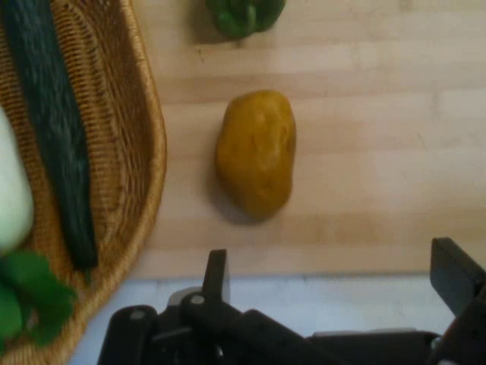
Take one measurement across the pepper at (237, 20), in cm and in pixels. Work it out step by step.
Real size ≈ 5.3 cm
Edge pixels: (213, 20), (276, 20)
Size in the image = 276 − 213 = 63 px
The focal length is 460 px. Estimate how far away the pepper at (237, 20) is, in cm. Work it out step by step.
Distance = focal length × real size ÷ size in the image = 460 × 5.3 ÷ 63 = 38.7 cm
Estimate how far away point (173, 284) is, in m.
0.35
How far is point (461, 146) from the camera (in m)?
0.36
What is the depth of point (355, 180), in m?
0.36
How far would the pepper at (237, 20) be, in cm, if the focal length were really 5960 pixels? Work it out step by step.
Distance = focal length × real size ÷ size in the image = 5960 × 5.3 ÷ 63 = 501.4 cm
